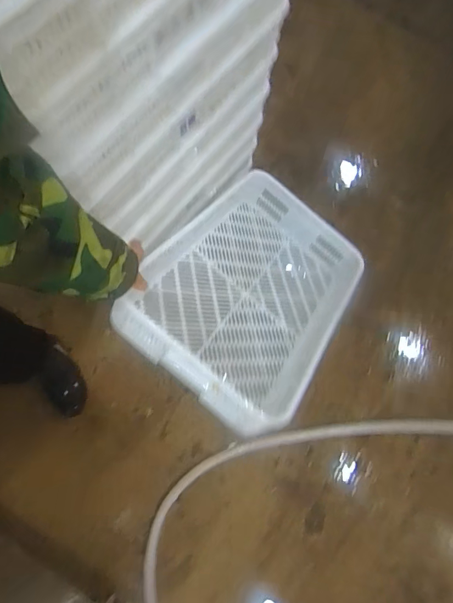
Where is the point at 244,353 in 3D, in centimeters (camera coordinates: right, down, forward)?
(3.8, 11.0, 80.7)

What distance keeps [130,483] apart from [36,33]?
100.6 centimetres

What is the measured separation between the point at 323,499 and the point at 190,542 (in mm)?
371

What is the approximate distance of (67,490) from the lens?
3.320 feet

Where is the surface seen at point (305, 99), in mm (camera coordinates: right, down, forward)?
(257, -657, 1242)

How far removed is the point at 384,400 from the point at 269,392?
19.61 inches

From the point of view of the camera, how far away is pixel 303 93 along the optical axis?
4.040 ft

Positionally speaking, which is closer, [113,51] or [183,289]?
[113,51]

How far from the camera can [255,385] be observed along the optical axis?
2.556ft

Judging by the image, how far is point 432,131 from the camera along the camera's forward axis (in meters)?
1.306

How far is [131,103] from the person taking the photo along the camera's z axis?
1.627ft

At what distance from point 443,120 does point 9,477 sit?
1.721m

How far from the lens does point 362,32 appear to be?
3.920ft

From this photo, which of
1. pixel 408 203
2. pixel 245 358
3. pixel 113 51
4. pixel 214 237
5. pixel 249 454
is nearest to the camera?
pixel 113 51

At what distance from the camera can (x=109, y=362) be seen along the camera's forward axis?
3.470 ft

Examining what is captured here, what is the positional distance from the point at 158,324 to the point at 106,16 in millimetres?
427

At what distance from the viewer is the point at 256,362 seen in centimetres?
80.9

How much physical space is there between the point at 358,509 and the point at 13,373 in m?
0.981

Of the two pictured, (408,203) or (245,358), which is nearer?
(245,358)

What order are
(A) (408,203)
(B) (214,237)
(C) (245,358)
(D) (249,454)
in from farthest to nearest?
(A) (408,203), (D) (249,454), (B) (214,237), (C) (245,358)

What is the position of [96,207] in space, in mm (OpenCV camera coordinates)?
(-205, -148, 597)

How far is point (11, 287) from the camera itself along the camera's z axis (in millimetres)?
965

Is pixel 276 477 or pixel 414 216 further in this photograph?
pixel 414 216
